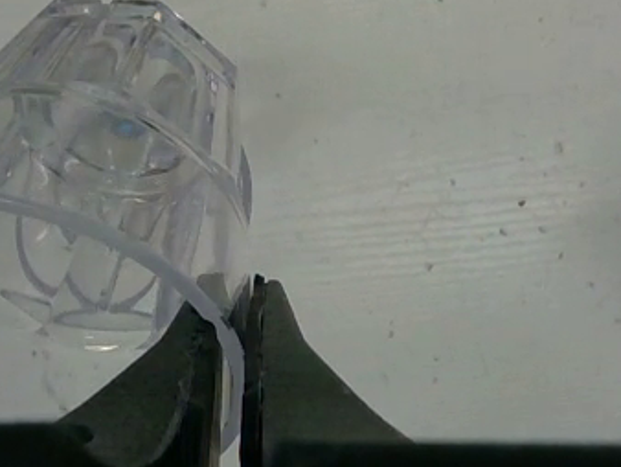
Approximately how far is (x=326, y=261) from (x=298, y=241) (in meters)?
0.016

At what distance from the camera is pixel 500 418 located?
35.7 cm

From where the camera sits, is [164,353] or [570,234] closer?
[164,353]

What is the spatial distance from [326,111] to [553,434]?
0.639ft

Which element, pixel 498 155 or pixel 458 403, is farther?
pixel 458 403

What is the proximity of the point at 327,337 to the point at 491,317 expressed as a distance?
0.078m

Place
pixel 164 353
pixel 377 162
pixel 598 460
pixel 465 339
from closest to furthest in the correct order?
pixel 598 460 < pixel 164 353 < pixel 377 162 < pixel 465 339

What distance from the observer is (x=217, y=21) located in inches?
11.97

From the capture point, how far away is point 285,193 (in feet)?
1.063

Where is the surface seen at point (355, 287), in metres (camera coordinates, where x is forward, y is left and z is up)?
(0.336, -0.021, -0.025)

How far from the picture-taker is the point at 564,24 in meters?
0.313

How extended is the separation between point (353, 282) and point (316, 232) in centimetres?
2.9

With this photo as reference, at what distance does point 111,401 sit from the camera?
86 millimetres

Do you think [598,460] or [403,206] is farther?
[403,206]

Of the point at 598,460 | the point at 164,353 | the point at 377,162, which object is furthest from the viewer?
the point at 377,162

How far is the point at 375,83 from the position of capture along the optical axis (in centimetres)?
31.5

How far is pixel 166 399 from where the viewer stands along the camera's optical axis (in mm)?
87

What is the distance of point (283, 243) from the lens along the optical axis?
1.081 ft

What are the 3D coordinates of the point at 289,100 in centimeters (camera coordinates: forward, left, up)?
(31.4, 1.0, 5.9)

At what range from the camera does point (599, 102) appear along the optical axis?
0.322 metres

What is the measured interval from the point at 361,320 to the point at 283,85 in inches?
4.53

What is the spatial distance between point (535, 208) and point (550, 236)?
0.050 feet

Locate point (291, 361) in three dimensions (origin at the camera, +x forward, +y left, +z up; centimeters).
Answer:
(9.8, 0.3, -1.7)
